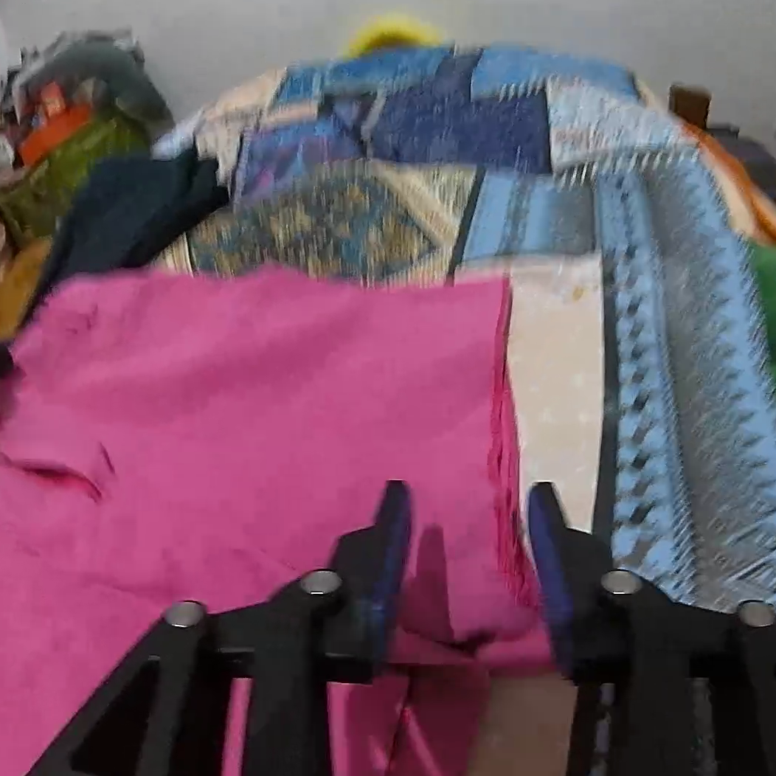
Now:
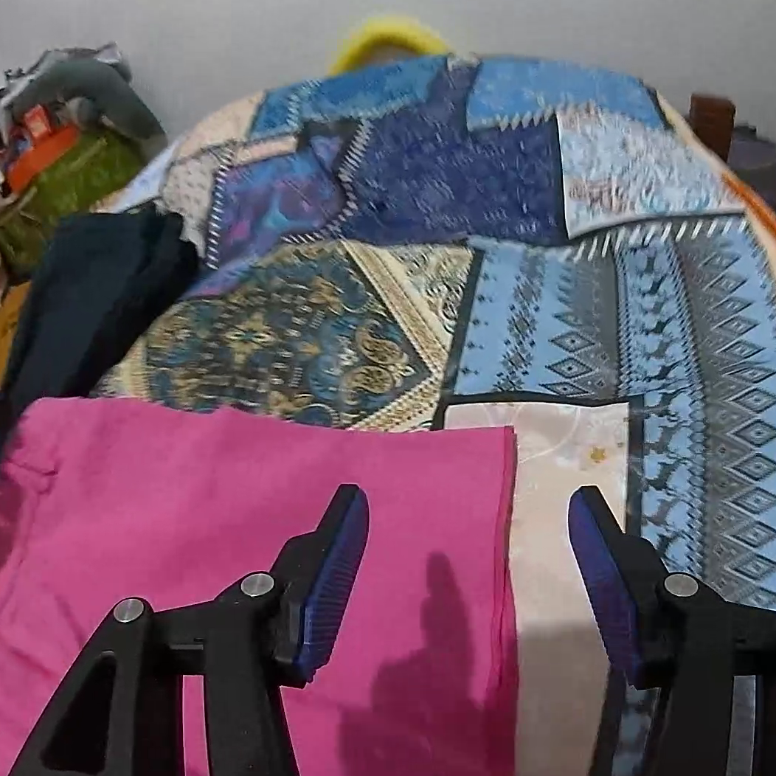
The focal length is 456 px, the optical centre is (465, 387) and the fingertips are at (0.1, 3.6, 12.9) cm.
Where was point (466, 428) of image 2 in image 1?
[471, 281]
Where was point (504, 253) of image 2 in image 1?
[503, 172]
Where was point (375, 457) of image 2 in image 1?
[395, 303]
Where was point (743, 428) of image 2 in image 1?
[696, 276]
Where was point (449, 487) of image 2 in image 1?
[458, 317]
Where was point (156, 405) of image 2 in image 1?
[197, 275]
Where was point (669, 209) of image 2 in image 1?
[635, 144]
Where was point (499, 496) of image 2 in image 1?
[497, 323]
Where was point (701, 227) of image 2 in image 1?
[661, 155]
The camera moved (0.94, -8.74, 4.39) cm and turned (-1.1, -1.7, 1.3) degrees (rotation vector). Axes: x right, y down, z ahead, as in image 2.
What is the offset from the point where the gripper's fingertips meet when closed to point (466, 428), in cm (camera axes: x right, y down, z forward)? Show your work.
Same point in image 1: (471, 281)
Lens distortion: small
With the camera's turn undone = (471, 281) rotated by (1.1, 1.7, -1.3) degrees = (482, 271)
Disparity in y = 271 - 428 = -157 px
Pixels from centre = 271 - 387 = -116 px
Depth = (focal length * move down - pixels from centre * move ahead) / disparity = (456 * (-8.74) - (-116) * 4.39) / (-157) = (-3985.44 - (-509.24)) / (-157) = -3476.2 / (-157) = 22.1 cm
Right of the camera = (x - centre x) * depth / focal length = (466 - 465) * 22.1 / 456 = 0.0 cm
Down from the camera = (y - centre y) * depth / focal length = (428 - 387) * 22.1 / 456 = 2.0 cm
From the fingertips = (right, down, depth) - fingertips = (0.0, 2.0, 22.1) - (0.1, 3.6, 12.9) = (-0.1, -1.6, 9.2) cm
Between the fingers? no
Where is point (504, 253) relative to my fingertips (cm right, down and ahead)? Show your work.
Same point in image 1: (503, 172)
Lens distortion: too large to triangulate
Depth: about 27.5 cm
Right of the camera: about 2.5 cm
Down from the camera: about -8.4 cm
From the fingertips = (right, down, depth) - fingertips = (2.5, -8.4, 27.5) - (0.1, 3.6, 12.9) = (2.4, -12.0, 14.6) cm
Between the fingers? no
